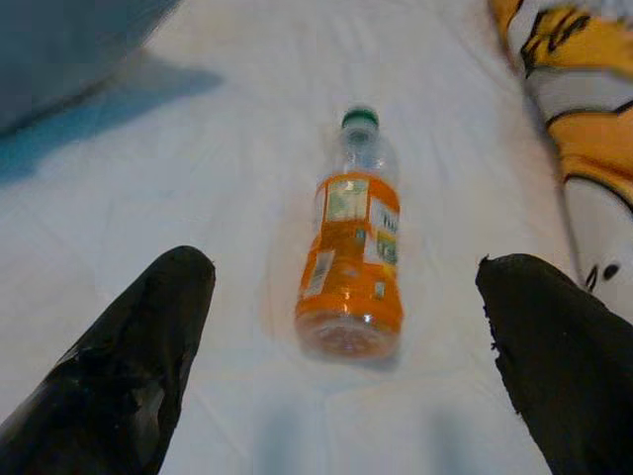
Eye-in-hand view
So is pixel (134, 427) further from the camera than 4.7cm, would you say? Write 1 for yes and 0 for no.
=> 1
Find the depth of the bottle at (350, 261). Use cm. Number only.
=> 22
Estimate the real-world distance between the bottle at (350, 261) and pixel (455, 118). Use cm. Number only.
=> 23
